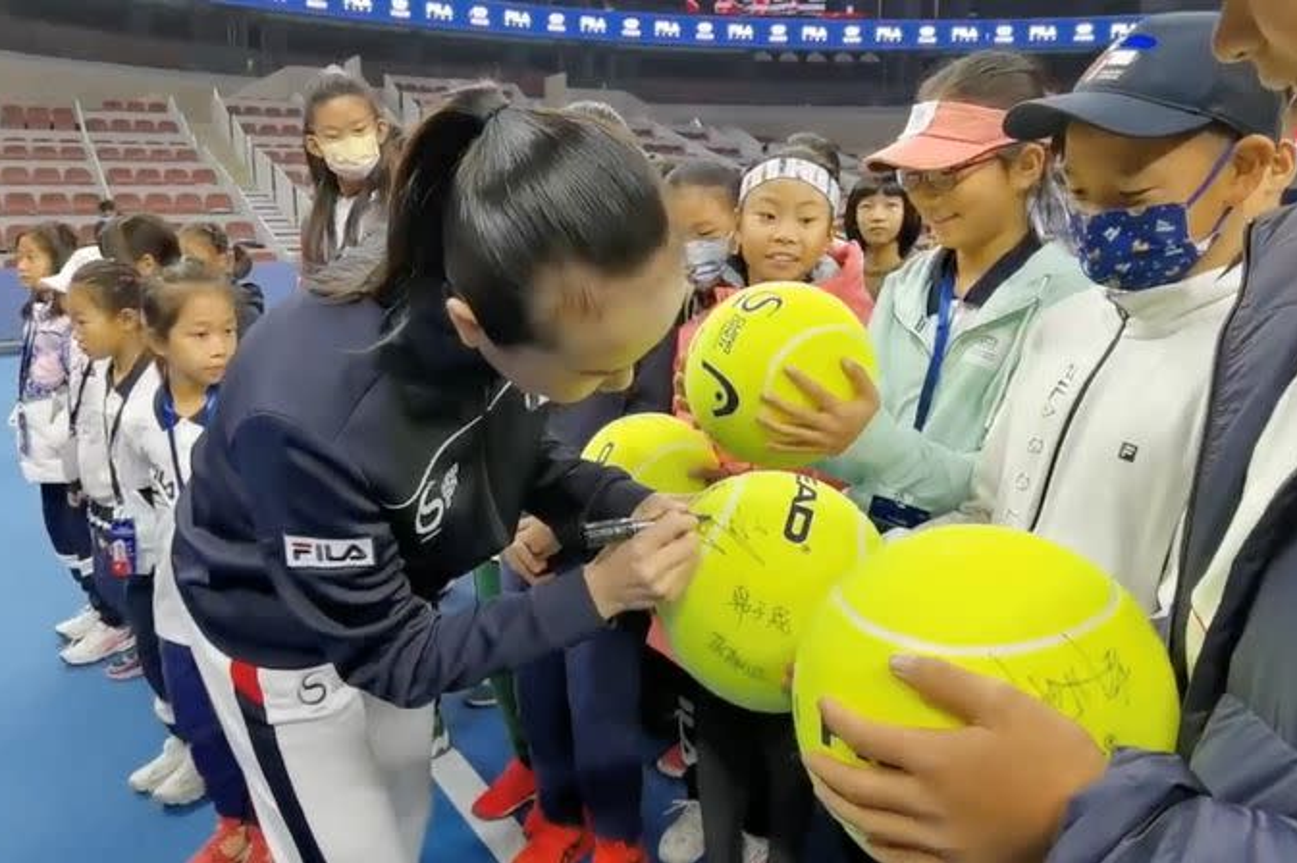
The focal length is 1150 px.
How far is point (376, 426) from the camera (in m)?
0.828
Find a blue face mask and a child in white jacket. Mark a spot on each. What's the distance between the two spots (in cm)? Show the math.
Blue face mask: at (1143, 241), depth ~ 82.1 cm
Child in white jacket: at (1149, 309), depth ~ 86.3 cm
Difference across the image ~ 5.0 cm
Depth difference = 86.3 - 82.1 = 4.2 cm
Straight-line distance = sqrt(difference across the image**2 + depth difference**2) = sqrt(5.0**2 + 4.2**2) = 6.5 cm
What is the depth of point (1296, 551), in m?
0.483
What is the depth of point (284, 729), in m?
0.956
